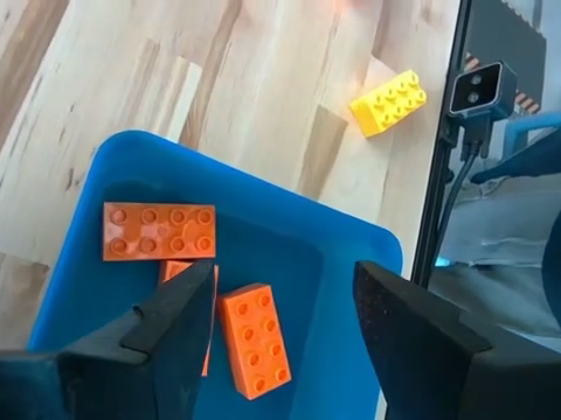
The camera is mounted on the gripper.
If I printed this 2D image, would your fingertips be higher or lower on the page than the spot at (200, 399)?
higher

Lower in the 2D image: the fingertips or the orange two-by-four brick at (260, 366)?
the orange two-by-four brick at (260, 366)

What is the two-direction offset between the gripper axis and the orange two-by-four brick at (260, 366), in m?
left 0.008, down 0.113

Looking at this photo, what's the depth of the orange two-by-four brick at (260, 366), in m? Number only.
0.233

